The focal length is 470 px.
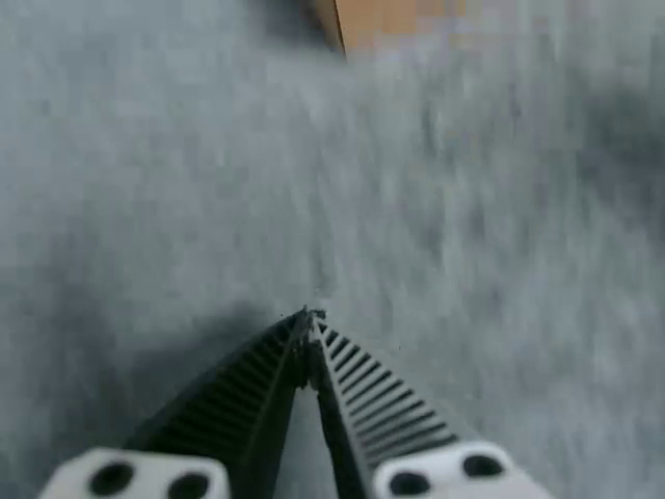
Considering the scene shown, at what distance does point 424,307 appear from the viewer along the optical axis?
5.96 inches

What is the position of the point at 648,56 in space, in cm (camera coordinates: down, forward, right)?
(-7.1, 17.2, 11.6)

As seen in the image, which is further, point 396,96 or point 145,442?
point 396,96

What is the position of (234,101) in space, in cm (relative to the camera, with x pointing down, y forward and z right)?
(-6.4, 20.1, -4.2)

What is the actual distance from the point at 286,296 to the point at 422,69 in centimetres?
10.7

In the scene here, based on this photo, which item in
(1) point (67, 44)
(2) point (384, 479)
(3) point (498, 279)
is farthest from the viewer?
(1) point (67, 44)

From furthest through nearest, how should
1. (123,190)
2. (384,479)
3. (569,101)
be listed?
(123,190) → (569,101) → (384,479)

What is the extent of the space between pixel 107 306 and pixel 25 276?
0.041m

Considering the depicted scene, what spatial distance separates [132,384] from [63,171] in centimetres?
10.2

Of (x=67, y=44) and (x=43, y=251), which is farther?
(x=67, y=44)

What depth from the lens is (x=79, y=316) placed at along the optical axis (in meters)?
0.173

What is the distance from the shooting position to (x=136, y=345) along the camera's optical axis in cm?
16.5

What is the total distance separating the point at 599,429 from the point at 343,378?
8.0cm

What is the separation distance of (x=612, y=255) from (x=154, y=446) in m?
0.139

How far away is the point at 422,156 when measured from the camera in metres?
0.173

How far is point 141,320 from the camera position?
16.8cm

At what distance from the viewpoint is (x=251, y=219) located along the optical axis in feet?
0.576

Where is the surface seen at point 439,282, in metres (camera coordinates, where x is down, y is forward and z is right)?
(0.010, 0.154, 0.035)

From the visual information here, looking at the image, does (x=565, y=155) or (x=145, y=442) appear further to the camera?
(x=565, y=155)

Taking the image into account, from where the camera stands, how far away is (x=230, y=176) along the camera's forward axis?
18.5 centimetres

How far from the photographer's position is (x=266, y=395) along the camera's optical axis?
3.83 inches

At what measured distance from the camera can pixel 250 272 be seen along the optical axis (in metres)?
0.167

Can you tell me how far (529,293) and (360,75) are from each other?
4.33 inches
